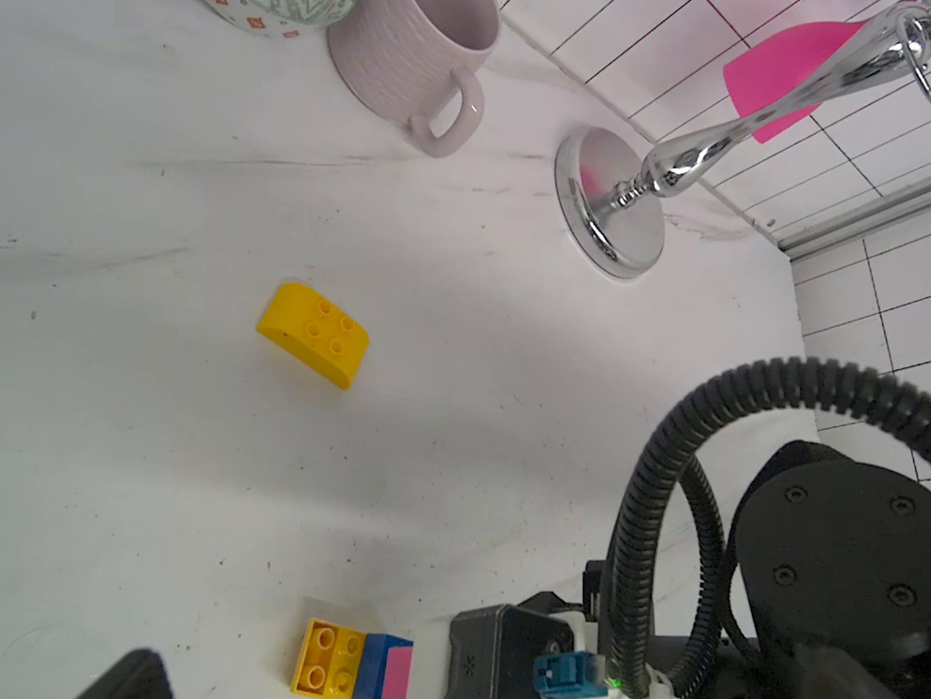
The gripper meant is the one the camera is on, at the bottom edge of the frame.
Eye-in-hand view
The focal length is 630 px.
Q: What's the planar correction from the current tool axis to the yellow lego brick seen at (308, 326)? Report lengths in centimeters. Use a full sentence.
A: In gripper coordinates, pointing the fingers straight at the yellow lego brick seen at (308, 326) calls for a shift of 9.5 cm left and 7.7 cm down.
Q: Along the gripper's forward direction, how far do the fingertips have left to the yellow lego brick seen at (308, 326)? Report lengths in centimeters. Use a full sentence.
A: Projected onto the approach axis, the distance from the fingertips to the yellow lego brick seen at (308, 326) comes to 26.1 cm.
